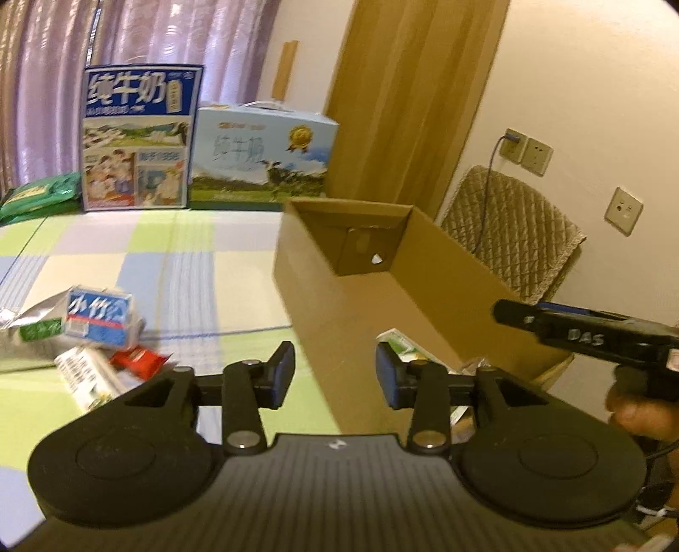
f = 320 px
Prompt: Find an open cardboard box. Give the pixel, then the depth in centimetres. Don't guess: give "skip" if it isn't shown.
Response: [382, 297], 49.1 cm

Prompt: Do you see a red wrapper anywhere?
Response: Yep.

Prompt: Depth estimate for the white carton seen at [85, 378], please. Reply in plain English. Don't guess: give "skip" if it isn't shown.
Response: Maybe 21.6 cm.

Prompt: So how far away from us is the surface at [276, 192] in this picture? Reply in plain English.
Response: 61.4 cm, roughly.

